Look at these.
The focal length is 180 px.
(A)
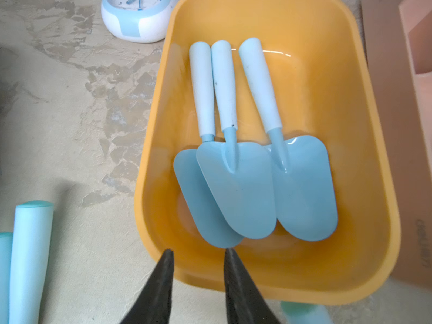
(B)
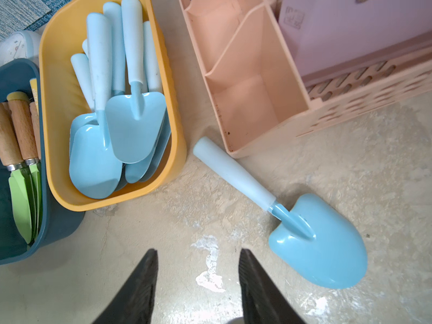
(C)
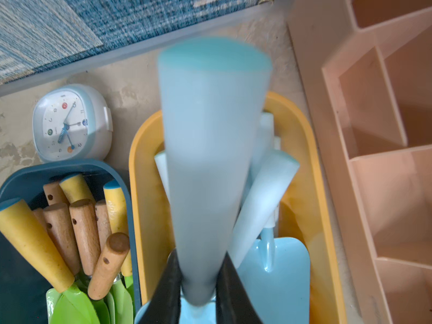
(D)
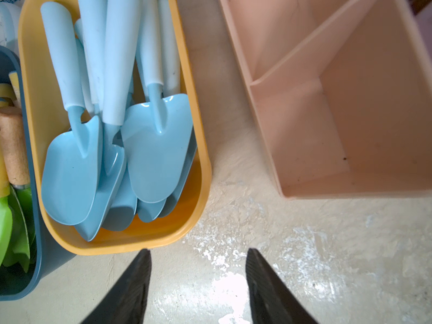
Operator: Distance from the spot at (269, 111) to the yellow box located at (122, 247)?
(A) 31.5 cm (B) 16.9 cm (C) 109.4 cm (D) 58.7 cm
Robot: (B)
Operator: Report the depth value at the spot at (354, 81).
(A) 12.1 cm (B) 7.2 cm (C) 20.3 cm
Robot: (A)
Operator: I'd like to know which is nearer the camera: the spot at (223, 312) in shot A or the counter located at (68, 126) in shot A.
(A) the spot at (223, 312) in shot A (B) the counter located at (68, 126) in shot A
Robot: (A)
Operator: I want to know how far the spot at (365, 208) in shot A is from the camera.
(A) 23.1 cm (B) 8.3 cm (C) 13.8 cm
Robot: (C)
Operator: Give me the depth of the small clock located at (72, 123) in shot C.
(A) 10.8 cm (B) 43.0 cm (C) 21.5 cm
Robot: (C)
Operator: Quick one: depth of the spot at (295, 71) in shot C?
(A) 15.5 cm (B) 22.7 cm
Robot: (B)
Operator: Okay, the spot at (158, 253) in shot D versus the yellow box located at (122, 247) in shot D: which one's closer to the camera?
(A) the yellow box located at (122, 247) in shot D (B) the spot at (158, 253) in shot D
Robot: (A)
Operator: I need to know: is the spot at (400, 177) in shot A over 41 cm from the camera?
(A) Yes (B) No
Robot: (B)
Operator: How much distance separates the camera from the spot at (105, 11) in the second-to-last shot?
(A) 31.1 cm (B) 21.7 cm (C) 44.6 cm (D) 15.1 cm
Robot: (B)
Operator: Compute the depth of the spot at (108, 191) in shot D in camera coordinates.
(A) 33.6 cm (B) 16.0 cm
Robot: (B)
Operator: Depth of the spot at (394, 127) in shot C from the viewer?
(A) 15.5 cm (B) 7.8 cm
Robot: (A)
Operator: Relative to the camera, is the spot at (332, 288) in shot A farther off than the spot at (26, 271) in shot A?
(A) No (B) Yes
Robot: (A)
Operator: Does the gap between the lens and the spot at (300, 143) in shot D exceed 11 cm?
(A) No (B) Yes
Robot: (B)
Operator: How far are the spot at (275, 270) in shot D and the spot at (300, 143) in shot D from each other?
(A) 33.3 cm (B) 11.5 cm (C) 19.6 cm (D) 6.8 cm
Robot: (B)
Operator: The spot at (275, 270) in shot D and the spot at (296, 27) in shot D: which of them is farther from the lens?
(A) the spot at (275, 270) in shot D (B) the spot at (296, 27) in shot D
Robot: (A)
